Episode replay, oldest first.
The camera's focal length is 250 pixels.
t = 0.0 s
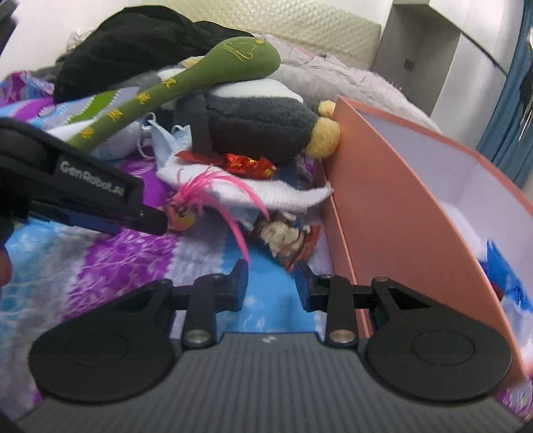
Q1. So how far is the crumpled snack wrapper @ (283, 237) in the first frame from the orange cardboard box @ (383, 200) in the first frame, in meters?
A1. 0.087 metres

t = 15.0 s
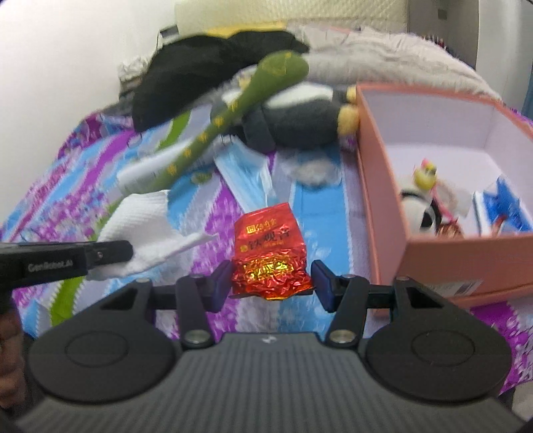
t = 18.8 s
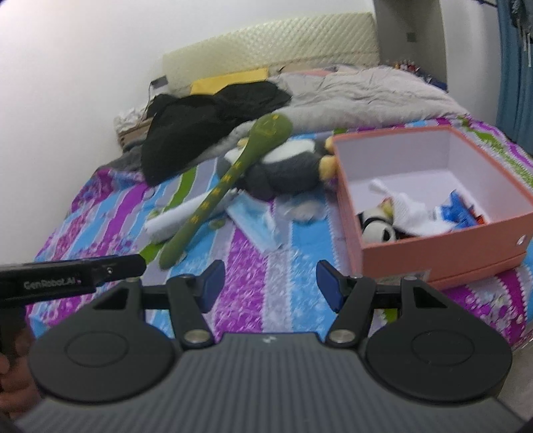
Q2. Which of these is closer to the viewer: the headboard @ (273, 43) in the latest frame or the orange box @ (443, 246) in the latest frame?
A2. The orange box

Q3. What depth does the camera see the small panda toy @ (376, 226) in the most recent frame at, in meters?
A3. 0.340 metres

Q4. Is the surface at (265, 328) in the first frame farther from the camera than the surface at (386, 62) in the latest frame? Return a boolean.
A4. False

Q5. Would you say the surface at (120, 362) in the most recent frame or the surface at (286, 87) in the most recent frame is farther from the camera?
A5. The surface at (286, 87) in the most recent frame

